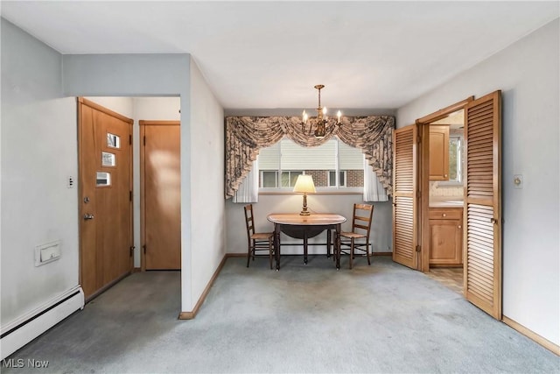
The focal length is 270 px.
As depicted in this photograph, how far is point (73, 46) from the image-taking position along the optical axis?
2248 millimetres

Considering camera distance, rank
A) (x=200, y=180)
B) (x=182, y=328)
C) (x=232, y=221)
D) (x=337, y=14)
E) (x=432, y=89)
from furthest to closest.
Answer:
(x=232, y=221) > (x=432, y=89) > (x=200, y=180) > (x=182, y=328) > (x=337, y=14)

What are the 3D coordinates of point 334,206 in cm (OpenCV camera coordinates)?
(89, 31, 437)

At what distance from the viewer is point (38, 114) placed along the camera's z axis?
2119 millimetres

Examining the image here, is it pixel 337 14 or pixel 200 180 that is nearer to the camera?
pixel 337 14

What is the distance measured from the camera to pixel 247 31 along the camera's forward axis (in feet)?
6.57

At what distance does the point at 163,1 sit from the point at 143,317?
2.46m

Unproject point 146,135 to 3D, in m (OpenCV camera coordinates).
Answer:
(-1.75, -0.68, 3.53)

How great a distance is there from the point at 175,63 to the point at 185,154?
0.82m

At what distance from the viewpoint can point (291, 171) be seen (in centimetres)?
444

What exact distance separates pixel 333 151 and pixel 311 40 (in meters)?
2.47

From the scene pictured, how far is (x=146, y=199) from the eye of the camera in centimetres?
355

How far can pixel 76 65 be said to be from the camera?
2.38 m

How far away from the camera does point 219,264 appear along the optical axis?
12.1ft

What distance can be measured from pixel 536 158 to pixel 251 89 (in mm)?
2800

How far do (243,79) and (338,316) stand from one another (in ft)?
8.45

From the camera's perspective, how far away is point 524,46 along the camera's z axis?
2117 millimetres

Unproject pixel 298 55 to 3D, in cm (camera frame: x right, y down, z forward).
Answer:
(17, -117, 239)

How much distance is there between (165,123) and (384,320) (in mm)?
3330

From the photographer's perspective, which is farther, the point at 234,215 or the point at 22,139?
the point at 234,215

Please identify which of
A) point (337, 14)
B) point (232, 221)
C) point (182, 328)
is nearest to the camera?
point (337, 14)

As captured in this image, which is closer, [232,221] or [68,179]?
[68,179]

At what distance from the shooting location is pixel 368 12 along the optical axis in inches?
70.2
